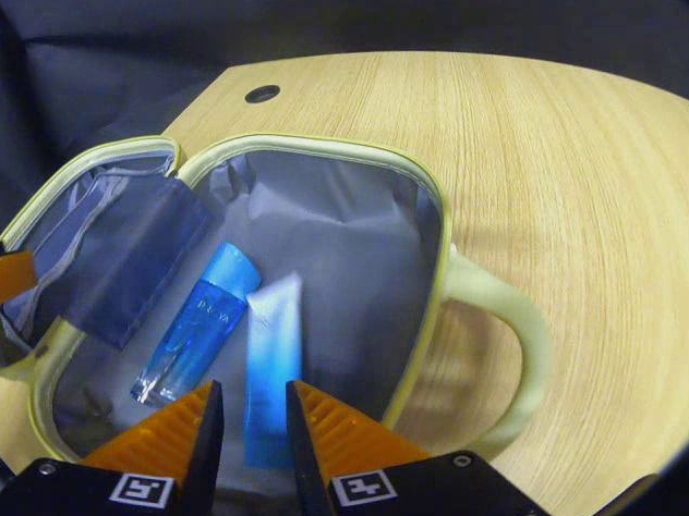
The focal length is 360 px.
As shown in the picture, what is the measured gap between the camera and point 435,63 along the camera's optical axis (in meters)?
0.404

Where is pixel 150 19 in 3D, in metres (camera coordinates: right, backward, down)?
(-0.268, -0.359, -0.424)

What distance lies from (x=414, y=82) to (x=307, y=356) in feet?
1.239

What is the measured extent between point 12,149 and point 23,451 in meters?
0.596

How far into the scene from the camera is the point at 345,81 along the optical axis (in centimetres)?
41.2

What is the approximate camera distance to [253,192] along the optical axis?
1.003 feet

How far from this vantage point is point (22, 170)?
0.432 m

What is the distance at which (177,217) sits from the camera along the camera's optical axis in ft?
0.828

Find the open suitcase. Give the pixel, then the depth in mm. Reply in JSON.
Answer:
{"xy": [309, 150], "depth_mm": 253}

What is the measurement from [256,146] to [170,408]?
234 millimetres

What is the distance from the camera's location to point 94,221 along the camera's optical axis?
0.918 feet

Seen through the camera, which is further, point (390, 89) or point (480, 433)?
point (390, 89)

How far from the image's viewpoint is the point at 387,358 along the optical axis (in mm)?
218

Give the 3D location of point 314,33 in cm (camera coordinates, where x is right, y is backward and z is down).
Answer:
(-1.9, -40.8, -36.3)

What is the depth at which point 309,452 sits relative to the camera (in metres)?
0.094

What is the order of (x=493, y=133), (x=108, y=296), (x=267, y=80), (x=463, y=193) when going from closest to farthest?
1. (x=108, y=296)
2. (x=463, y=193)
3. (x=493, y=133)
4. (x=267, y=80)

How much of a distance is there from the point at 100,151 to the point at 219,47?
289 mm

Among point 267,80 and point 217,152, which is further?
point 267,80
